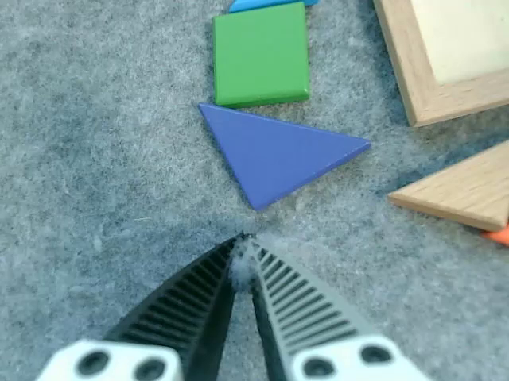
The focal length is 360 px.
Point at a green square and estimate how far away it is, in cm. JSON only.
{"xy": [262, 54], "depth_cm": 13.0}
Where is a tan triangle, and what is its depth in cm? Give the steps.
Pixel: (469, 191)
Edges: (448, 167), (474, 226)
Span in pixels = √((474 − 448)² + (226 − 167)²) = 64 px
Physical span ≈ 2.0 cm
Distance = focal length × physical span ÷ span in pixels = 360 × 2.0 ÷ 64 = 11.2 cm
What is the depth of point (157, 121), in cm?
14.6
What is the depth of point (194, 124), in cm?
14.3
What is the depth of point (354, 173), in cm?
12.9
